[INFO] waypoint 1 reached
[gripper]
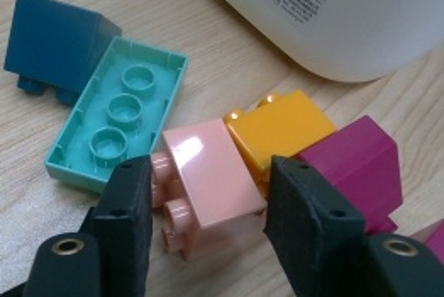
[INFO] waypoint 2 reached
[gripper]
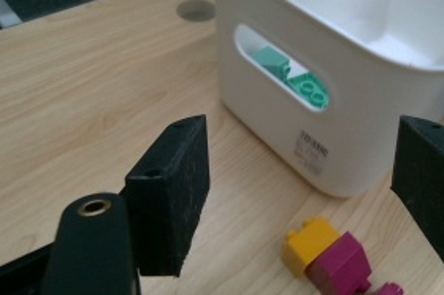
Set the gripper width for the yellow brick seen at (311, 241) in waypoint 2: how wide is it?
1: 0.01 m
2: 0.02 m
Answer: 2: 0.02 m
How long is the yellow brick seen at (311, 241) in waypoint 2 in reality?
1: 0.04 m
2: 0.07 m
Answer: 1: 0.04 m
